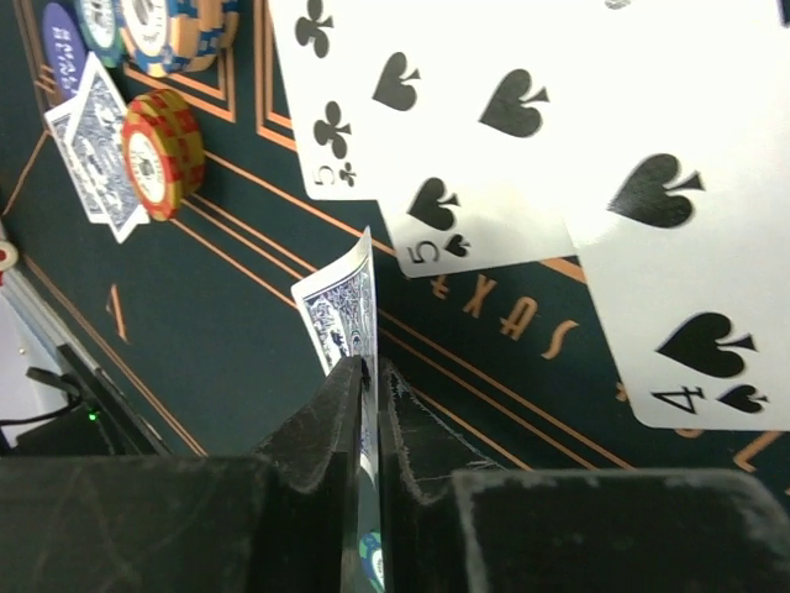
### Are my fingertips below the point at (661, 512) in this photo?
no

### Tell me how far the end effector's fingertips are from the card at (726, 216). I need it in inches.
3.7 inches

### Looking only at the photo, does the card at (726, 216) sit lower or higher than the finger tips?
higher

